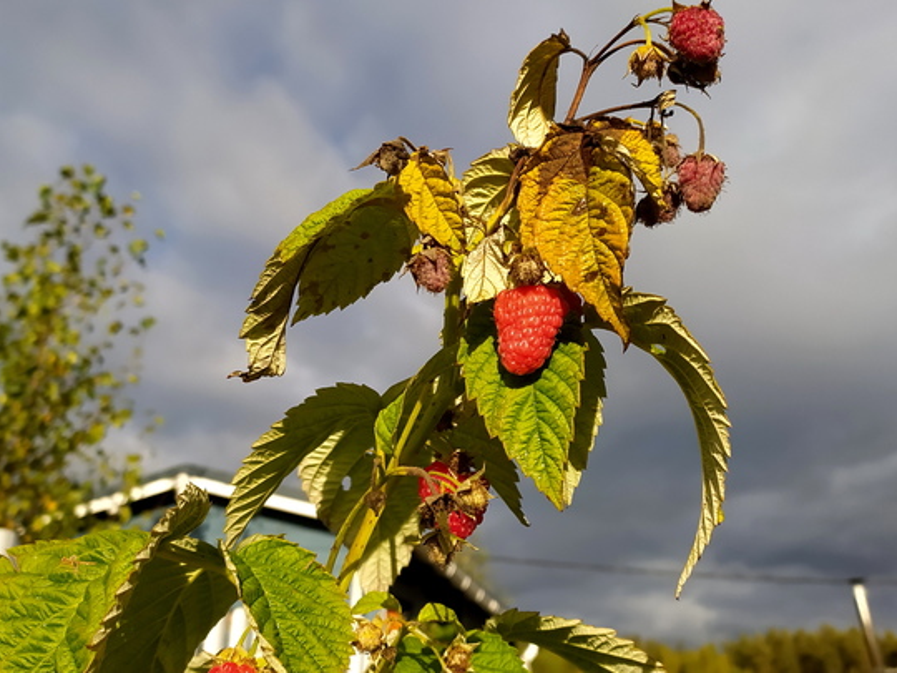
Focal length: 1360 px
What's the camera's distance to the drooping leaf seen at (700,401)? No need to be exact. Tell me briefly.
The z-distance from the camera to the drooping leaf seen at (700,401) is 14 inches.
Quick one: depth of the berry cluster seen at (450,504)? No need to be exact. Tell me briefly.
The estimated depth of the berry cluster seen at (450,504) from the camera is 13 inches.
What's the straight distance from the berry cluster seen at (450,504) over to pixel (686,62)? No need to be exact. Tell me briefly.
A string stretched from the berry cluster seen at (450,504) to pixel (686,62) would measure 5 inches.
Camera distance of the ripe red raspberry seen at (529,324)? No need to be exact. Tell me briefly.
The ripe red raspberry seen at (529,324) lies at roughly 13 inches from the camera.
